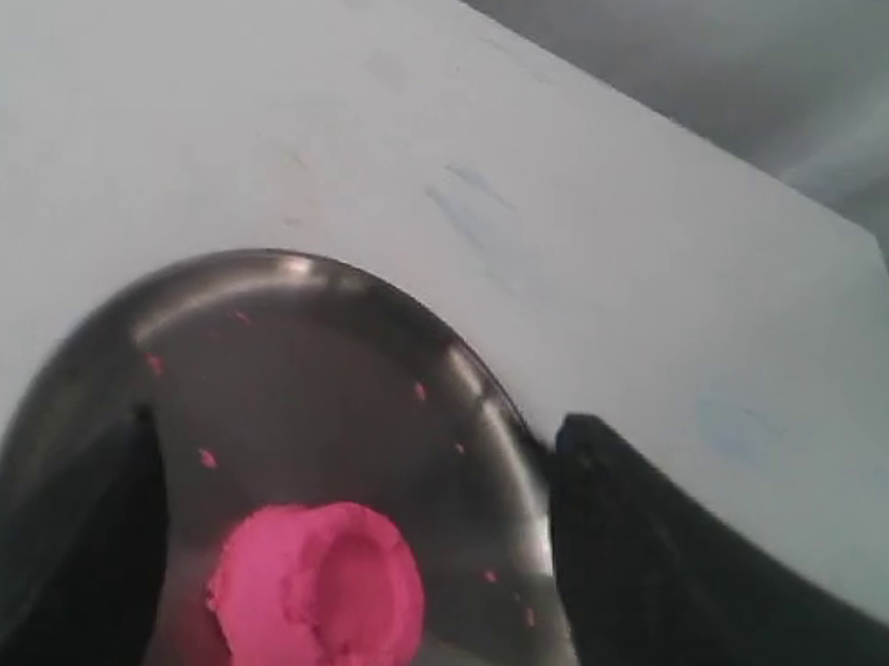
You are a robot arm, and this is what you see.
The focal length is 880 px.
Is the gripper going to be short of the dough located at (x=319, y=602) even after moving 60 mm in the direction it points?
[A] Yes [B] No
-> [A] Yes
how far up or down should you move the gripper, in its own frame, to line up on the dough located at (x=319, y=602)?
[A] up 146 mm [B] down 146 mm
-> [B] down 146 mm
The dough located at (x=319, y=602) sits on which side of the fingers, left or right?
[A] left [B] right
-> [A] left
